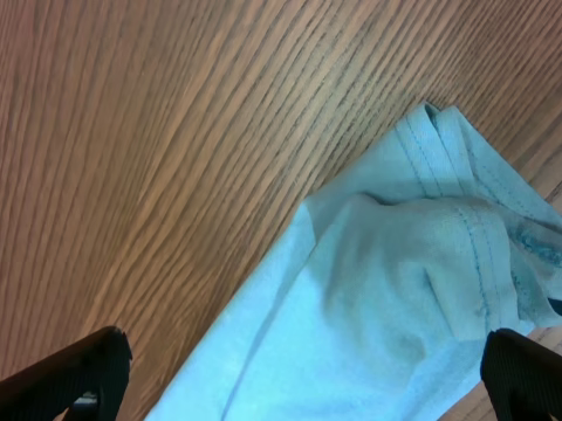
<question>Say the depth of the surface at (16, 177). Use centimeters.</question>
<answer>28.7 centimeters</answer>
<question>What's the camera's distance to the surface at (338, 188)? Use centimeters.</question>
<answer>19.1 centimeters</answer>
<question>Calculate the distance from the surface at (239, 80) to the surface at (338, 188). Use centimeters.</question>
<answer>8.4 centimeters</answer>
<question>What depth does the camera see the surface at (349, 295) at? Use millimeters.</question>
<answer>179 millimeters</answer>
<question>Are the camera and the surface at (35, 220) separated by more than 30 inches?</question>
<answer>nope</answer>
